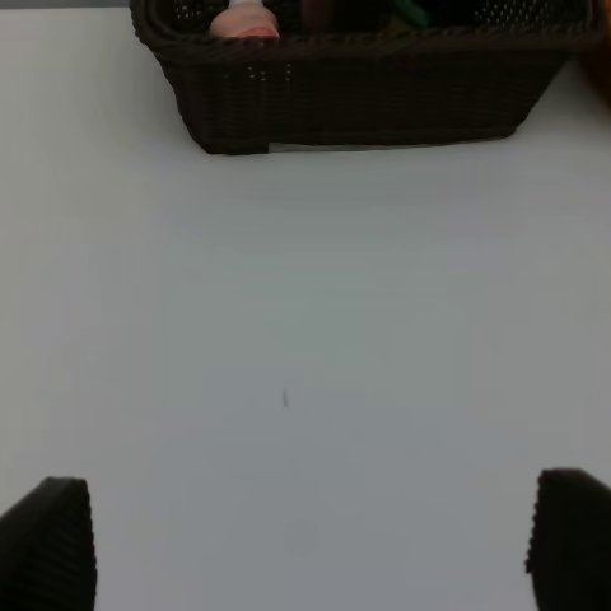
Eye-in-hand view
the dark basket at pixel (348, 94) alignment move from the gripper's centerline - right by 3.7 cm / up by 0.6 cm
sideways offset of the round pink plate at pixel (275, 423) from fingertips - round pink plate not found
